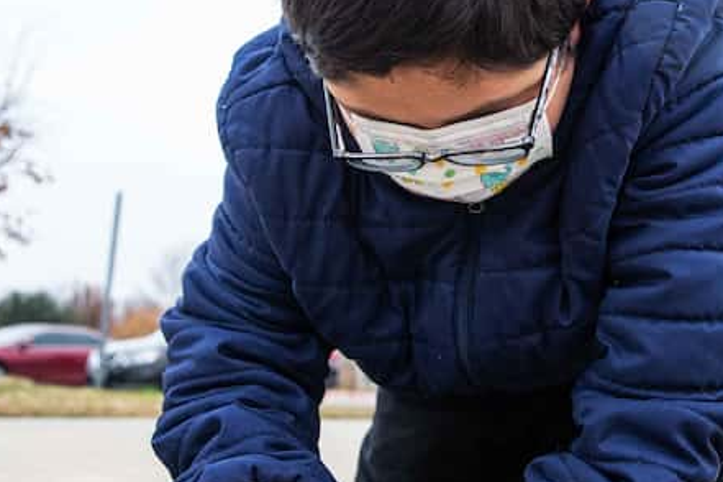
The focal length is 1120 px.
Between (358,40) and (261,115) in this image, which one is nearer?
(358,40)

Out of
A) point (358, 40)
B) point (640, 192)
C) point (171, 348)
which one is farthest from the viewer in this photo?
point (171, 348)

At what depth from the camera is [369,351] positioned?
1.62 metres

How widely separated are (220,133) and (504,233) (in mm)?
420

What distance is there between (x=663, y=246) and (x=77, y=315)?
35.1m

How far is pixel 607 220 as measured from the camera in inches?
55.0

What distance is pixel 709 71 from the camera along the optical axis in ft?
4.68

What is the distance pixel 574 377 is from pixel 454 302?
260mm

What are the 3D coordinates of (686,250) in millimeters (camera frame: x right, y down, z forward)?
(400, 11, 1352)

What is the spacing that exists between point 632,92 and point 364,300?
0.48 m

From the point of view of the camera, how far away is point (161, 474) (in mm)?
2849

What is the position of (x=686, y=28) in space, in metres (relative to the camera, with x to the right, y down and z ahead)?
(0.40, -0.26, 1.34)

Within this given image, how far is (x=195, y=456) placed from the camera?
148 cm

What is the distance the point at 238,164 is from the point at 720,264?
651mm

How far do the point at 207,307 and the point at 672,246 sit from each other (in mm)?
678

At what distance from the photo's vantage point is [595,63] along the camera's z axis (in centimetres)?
137

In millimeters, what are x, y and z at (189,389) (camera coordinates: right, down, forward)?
(-235, 204, 1551)

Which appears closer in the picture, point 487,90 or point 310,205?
point 487,90

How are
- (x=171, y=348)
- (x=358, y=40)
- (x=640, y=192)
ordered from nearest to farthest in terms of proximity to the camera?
(x=358, y=40) < (x=640, y=192) < (x=171, y=348)

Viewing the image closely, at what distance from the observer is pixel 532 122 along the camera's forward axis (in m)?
1.33

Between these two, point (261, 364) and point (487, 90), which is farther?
point (261, 364)

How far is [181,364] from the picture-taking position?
158cm

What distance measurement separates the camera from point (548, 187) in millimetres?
1454
